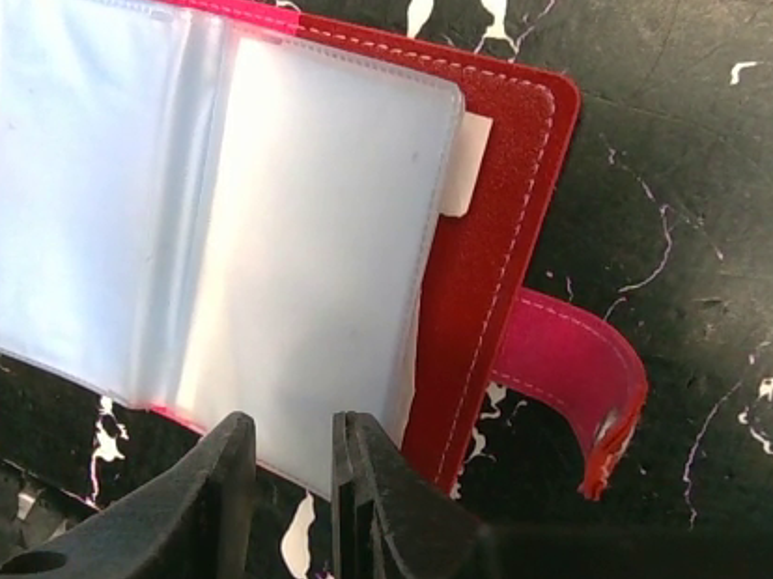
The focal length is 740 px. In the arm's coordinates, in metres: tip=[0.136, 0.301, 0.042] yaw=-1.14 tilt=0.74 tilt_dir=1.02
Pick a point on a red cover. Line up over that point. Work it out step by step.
Red cover: pixel (482, 251)
Where the gripper would land: (332, 395)
Offset right in the picture ≈ 0.030 m
Offset up in the picture ≈ 0.035 m
Picture right, in the arm's axes = (cos(yaw), sin(yaw)) = (cos(-1.14), sin(-1.14)) = (0.418, -0.909)
Picture up, in the arm's axes = (-sin(yaw), cos(yaw)) = (0.909, 0.418)
Move = offset right × picture right + offset up × picture up = 0.030 × (0.418, -0.909) + 0.035 × (0.909, 0.418) = (0.044, -0.013) m
New position = tip + move = (0.136, 0.301) + (0.044, -0.013) = (0.180, 0.288) m
Distance to move = √(0.044² + (-0.013)²) = 0.046 m
Lined up to begin with (within 0.02 m)? 0.046 ≥ 0.02, so no
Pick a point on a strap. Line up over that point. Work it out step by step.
Strap: pixel (561, 355)
Where the gripper would land: (332, 395)
Offset right in the picture ≈ 0.048 m
Offset up in the picture ≈ 0.015 m
Picture right, in the arm's axes = (cos(yaw), sin(yaw)) = (cos(-1.14), sin(-1.14)) = (0.418, -0.909)
Picture up, in the arm's axes = (-sin(yaw), cos(yaw)) = (0.909, 0.418)
Move = offset right × picture right + offset up × picture up = 0.048 × (0.418, -0.909) + 0.015 × (0.909, 0.418) = (0.034, -0.037) m
New position = tip + move = (0.136, 0.301) + (0.034, -0.037) = (0.170, 0.264) m
Distance to move = √(0.034² + (-0.037)²) = 0.050 m
Lined up to begin with (within 0.02 m)? 0.050 ≥ 0.02, so no
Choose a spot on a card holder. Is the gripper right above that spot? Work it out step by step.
Card holder: pixel (191, 210)
Where the gripper would land: (332, 395)
Offset right in the picture ≈ -0.035 m
Offset up in the picture ≈ 0.039 m
Picture right, in the arm's axes = (cos(yaw), sin(yaw)) = (cos(-1.14), sin(-1.14)) = (0.418, -0.909)
Picture up, in the arm's axes = (-sin(yaw), cos(yaw)) = (0.909, 0.418)
Move = offset right × picture right + offset up × picture up = -0.035 × (0.418, -0.909) + 0.039 × (0.909, 0.418) = (0.021, 0.048) m
New position = tip + move = (0.136, 0.301) + (0.021, 0.048) = (0.157, 0.349) m
Distance to move = √(0.021² + 0.048²) = 0.052 m
Lined up (within 0.02 m)? 0.052 ≥ 0.02, so no
